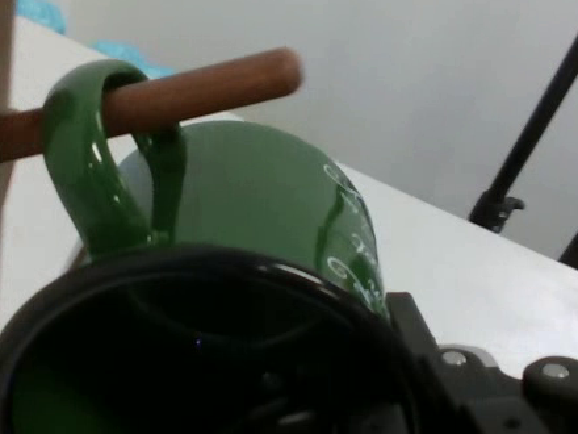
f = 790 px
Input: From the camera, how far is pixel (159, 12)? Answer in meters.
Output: Approximately 1.044 meters.
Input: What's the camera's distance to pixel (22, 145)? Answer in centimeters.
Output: Approximately 15.9 centimeters.
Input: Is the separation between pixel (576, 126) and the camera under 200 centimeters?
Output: Yes.
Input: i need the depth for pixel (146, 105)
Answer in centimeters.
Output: Approximately 15.7 centimeters.
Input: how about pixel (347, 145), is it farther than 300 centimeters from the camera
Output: No.
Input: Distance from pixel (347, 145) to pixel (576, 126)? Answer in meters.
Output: Approximately 0.286 meters.
